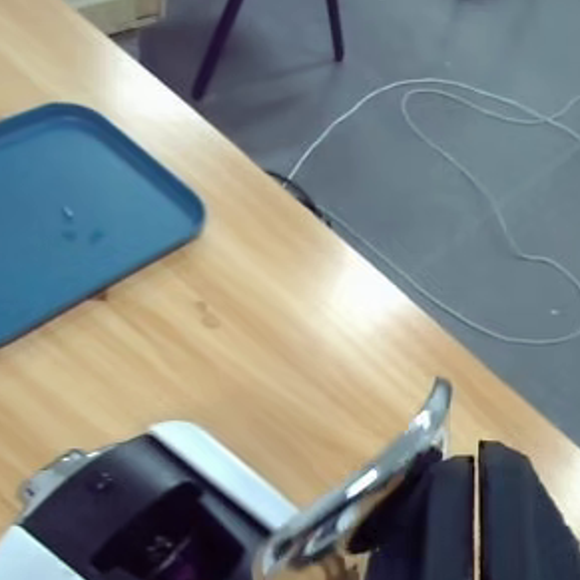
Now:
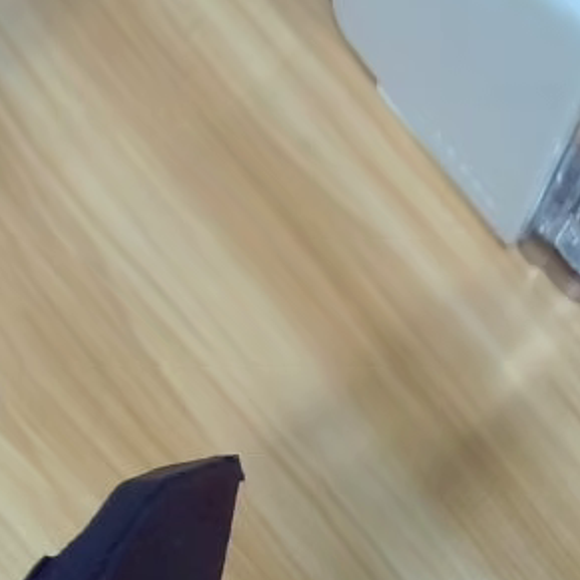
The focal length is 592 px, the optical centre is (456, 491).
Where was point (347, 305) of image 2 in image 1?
out of view
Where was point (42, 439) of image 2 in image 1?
out of view
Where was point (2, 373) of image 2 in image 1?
out of view
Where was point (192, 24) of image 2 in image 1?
out of view
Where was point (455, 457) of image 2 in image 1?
out of view
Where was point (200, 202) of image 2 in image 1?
out of view
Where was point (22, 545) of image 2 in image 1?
out of view
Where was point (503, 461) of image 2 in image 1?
out of view
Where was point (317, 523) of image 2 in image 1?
out of view
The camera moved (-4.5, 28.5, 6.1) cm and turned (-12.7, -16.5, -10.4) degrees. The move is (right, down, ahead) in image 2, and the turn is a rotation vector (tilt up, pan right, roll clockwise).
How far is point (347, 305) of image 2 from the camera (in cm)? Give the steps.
In image 1: out of view, so can't triangulate
Depth by eye ≈ 32.9 cm
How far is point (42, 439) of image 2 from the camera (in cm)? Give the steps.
In image 1: out of view, so can't triangulate
Depth by eye ≈ 29.2 cm
